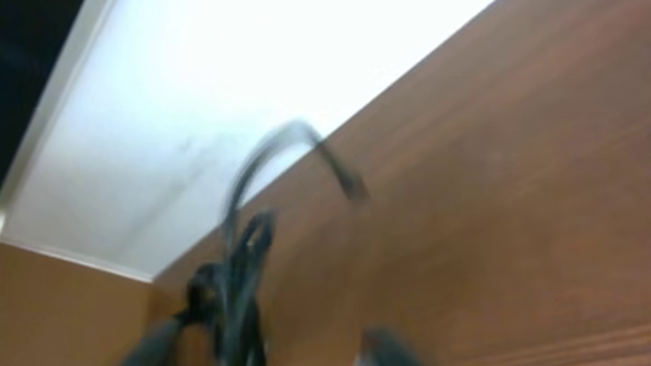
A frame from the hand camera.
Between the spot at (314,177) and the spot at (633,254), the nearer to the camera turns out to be the spot at (633,254).
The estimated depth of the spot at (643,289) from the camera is 35.8 cm.
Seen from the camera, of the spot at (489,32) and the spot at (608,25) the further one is the spot at (489,32).
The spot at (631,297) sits 36.1 cm from the camera.
